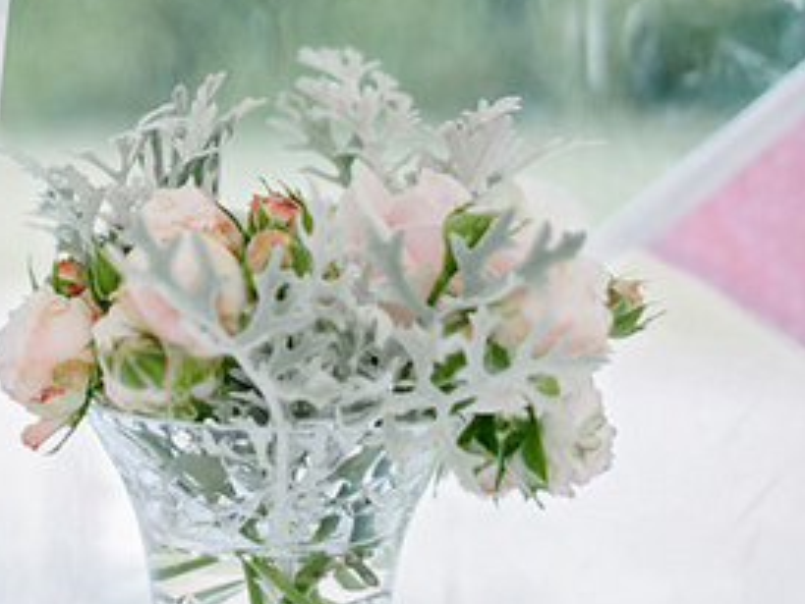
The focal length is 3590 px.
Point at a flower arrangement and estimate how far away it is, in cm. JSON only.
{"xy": [325, 284], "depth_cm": 113.4}
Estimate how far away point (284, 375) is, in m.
1.14
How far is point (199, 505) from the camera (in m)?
1.17
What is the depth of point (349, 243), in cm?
115.2
